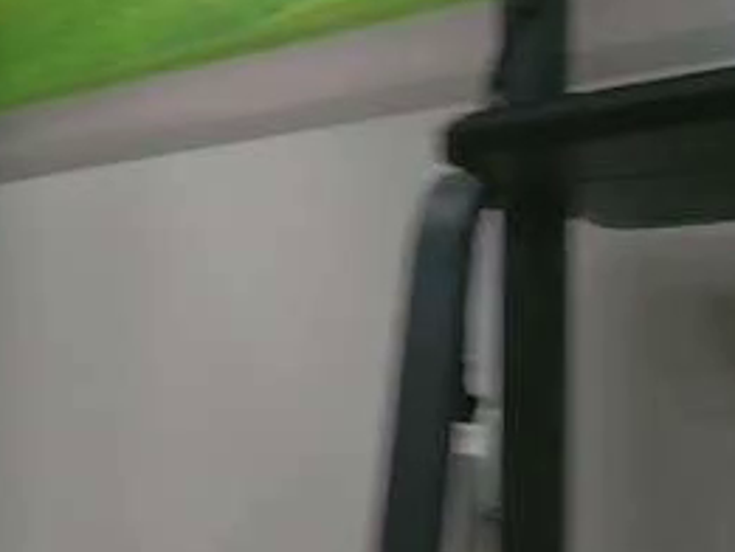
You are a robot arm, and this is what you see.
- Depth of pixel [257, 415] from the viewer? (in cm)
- The camera is 104.3 centimetres from pixel [257, 415].
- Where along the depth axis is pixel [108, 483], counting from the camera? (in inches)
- Around 44.2 inches.
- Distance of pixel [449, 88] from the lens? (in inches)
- It's 38.9 inches away.
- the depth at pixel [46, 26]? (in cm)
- Estimated at 123.8 centimetres.
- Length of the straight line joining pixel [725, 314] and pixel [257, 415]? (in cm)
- Best guess: 41.7 centimetres.
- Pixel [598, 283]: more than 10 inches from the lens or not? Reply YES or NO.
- YES
